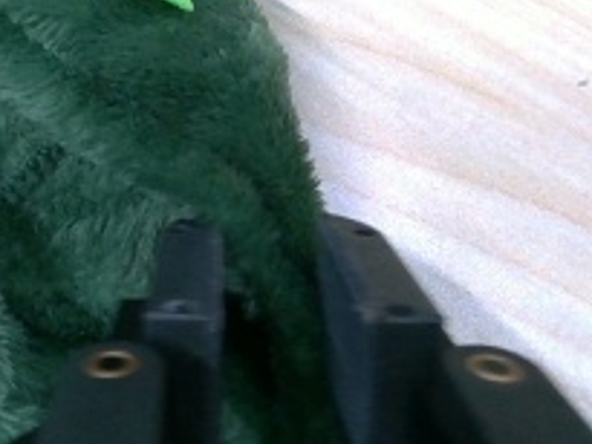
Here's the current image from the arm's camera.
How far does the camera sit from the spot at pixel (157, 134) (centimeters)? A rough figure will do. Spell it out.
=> nine centimetres
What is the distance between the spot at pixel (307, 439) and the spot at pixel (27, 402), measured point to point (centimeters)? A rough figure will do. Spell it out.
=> four centimetres
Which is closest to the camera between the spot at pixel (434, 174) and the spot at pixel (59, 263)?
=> the spot at pixel (59, 263)
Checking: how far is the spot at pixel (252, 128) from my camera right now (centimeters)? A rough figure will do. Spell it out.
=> nine centimetres
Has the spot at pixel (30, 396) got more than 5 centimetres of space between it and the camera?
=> yes
